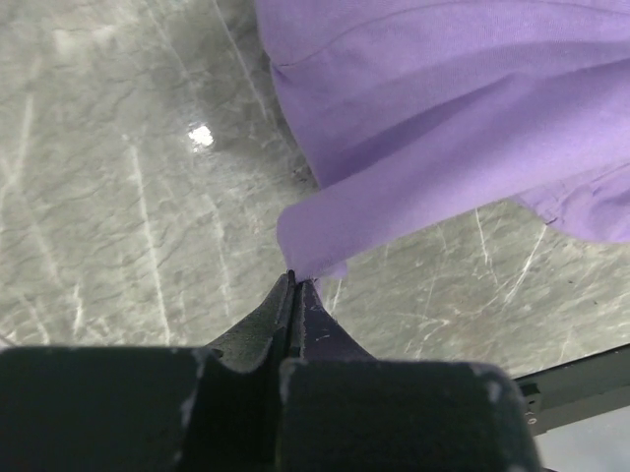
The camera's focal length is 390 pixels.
How far is the spot at column 594, row 296 from the spot at column 172, row 189? [centimeters]
=> Taking depth into account, the spot at column 594, row 296 and the spot at column 172, row 189 are 31.0 centimeters apart.
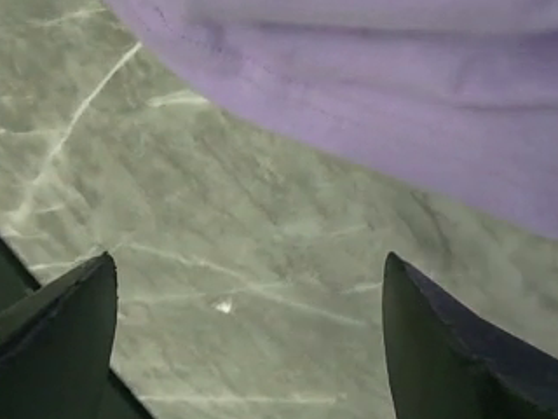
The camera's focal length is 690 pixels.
How far is the spot at column 442, row 262 from the spot at column 428, row 234? [centimeters]
=> Taking depth into account, the spot at column 442, row 262 and the spot at column 428, row 234 are 1.1 centimeters apart.
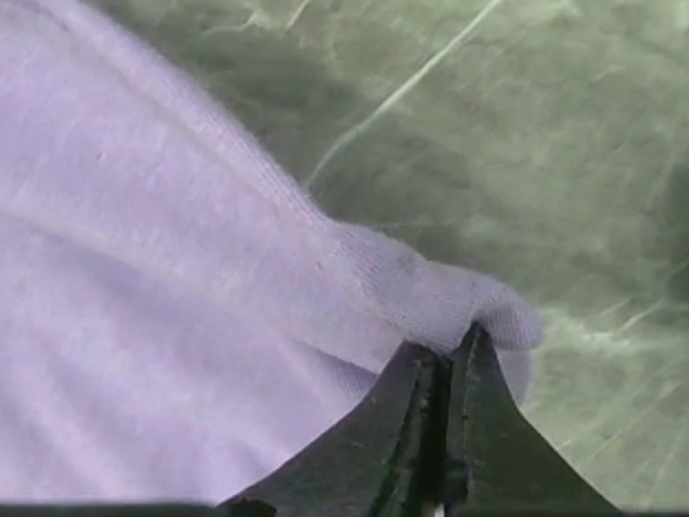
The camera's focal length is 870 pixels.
How far is the spot at column 155, row 359 from the spot at column 429, row 228? [centimeters]
=> Taking depth into account, the spot at column 155, row 359 and the spot at column 429, row 228 are 8.0 centimeters apart.
